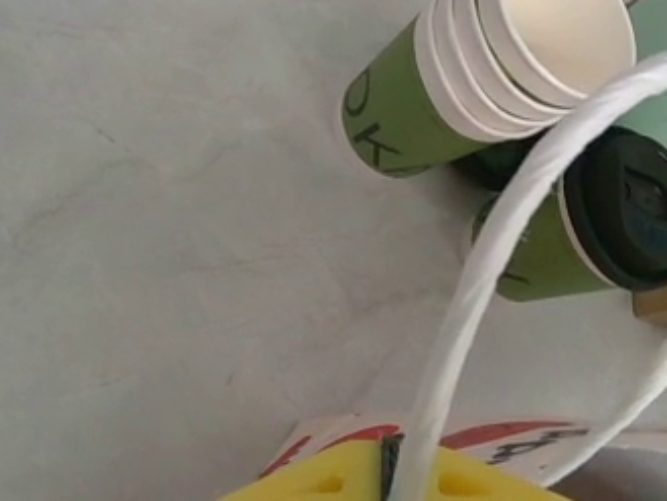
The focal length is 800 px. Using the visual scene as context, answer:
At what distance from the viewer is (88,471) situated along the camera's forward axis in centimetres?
34.7

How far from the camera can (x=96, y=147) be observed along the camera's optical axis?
15.02 inches

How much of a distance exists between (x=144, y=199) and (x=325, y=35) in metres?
0.16

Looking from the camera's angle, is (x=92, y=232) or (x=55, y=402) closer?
(x=55, y=402)

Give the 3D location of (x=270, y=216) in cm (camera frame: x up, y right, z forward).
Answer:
(1.8, -3.2, 42.1)

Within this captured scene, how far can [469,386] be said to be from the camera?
462 millimetres

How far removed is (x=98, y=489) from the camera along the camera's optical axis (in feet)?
1.14

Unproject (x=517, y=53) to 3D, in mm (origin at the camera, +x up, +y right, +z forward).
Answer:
(82, 77, 323)

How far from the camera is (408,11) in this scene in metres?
0.51

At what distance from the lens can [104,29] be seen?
1.304ft

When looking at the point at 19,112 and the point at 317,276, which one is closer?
the point at 19,112

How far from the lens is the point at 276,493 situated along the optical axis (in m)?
0.08

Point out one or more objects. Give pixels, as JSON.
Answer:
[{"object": "handle", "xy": [459, 317]}]

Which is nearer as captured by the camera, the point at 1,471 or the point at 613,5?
the point at 1,471

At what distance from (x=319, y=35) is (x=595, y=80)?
0.18 m

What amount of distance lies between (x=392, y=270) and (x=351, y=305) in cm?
3.5

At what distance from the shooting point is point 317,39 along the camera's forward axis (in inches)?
18.33

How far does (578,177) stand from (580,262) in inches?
1.70
